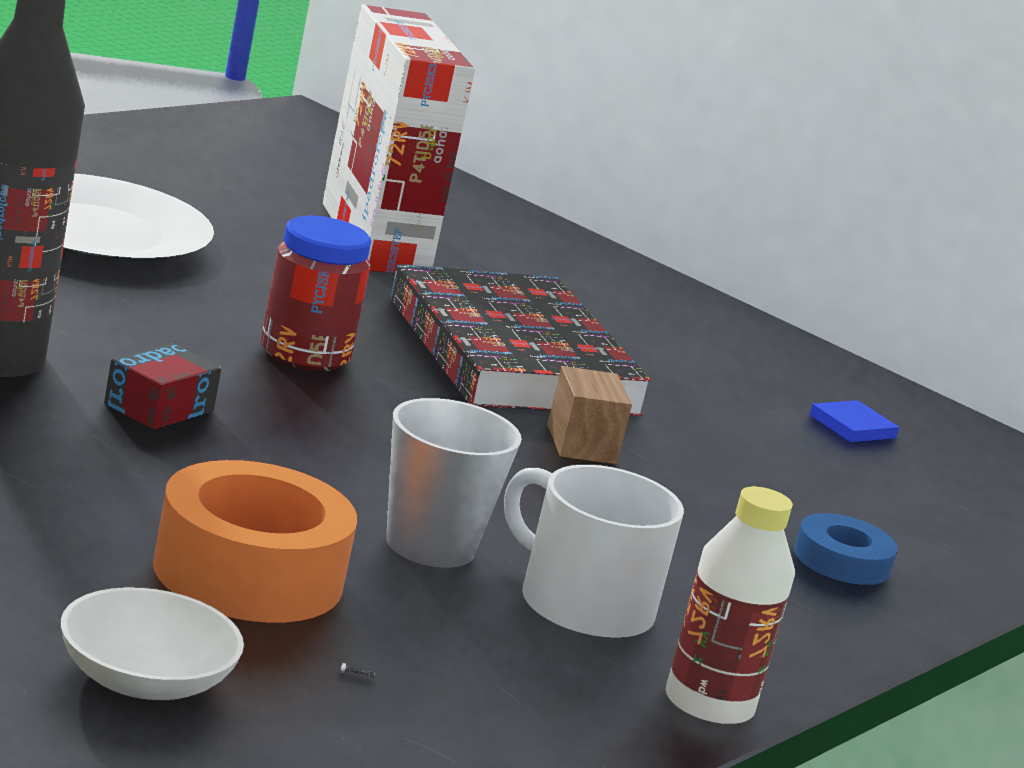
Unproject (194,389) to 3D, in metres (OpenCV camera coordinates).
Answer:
(-0.214, 0.004, 1.617)

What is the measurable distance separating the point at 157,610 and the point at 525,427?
18.29 inches

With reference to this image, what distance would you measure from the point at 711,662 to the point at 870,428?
524mm

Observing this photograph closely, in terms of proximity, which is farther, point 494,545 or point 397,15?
point 397,15

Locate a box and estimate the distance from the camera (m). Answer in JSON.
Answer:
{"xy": [162, 385], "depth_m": 1.586}

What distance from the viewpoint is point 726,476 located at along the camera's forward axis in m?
1.736

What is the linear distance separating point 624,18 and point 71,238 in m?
0.558

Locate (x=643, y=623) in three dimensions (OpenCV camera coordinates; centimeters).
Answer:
(8.1, 14.7, 147.3)

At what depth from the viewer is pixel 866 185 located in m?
2.013

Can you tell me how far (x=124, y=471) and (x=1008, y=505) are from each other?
677 millimetres

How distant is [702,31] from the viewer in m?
2.094

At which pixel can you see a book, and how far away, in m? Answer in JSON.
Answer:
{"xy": [508, 334], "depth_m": 1.824}

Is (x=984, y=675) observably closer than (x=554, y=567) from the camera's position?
No

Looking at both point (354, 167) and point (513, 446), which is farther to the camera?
point (354, 167)

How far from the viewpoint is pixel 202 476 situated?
1.435 meters

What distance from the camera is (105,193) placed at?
198.1 cm

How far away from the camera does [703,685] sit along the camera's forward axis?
1385 millimetres

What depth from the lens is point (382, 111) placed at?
1.959 metres

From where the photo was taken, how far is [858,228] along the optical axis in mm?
2025
